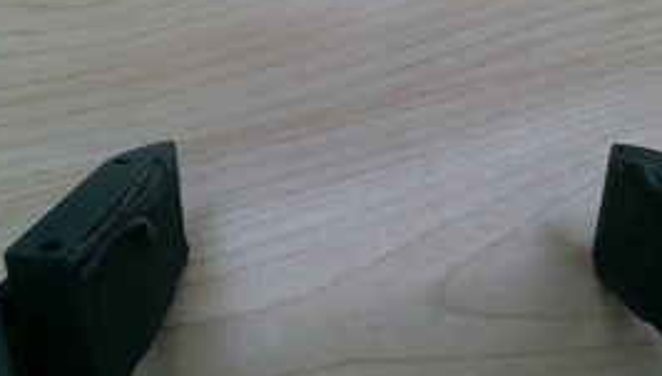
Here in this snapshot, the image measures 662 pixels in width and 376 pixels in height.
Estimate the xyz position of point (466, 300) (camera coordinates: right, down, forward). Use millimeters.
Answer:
(25, 20, 99)

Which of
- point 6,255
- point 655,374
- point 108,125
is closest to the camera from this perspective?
point 6,255

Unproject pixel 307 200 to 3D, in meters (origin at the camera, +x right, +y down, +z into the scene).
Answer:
(-0.005, 0.002, 0.108)

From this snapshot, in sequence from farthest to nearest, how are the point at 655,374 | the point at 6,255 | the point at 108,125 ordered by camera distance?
the point at 108,125 → the point at 655,374 → the point at 6,255

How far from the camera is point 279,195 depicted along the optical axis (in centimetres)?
10.8

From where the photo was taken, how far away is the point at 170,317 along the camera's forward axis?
0.099 meters

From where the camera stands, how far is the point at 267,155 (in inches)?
4.40

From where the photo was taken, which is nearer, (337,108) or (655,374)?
(655,374)

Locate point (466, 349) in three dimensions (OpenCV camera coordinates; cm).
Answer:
(2.4, 2.8, 9.5)

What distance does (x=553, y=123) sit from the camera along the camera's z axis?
11.4 cm

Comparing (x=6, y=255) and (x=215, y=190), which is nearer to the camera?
(x=6, y=255)

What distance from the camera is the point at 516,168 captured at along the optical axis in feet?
0.360

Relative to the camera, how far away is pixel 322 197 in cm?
10.8

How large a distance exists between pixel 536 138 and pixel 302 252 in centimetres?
5.4

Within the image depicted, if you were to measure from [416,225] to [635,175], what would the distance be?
4.0 cm

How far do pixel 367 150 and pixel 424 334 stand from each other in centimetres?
3.8

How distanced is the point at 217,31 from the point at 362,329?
7.5 cm

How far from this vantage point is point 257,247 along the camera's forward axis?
4.09 inches

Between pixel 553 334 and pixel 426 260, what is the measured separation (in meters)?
0.026

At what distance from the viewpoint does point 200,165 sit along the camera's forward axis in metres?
0.111

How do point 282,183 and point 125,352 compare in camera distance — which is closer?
point 125,352

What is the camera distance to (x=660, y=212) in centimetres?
7.2

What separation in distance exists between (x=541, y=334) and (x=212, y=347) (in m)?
0.058
